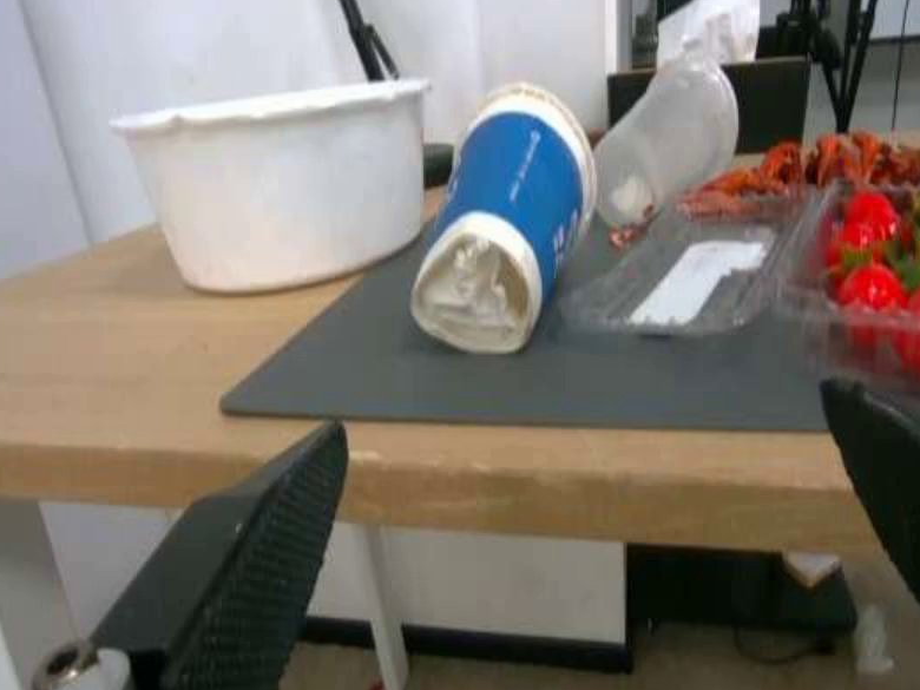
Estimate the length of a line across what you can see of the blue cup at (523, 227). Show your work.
Real size ≈ 7.3 cm
Opposite edges: (446, 201), (573, 244)
Apparent size = √((573 - 446)² + (244 - 201)²) = 134 px
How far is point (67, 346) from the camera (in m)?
0.363
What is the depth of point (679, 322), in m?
0.283
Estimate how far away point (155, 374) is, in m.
0.316
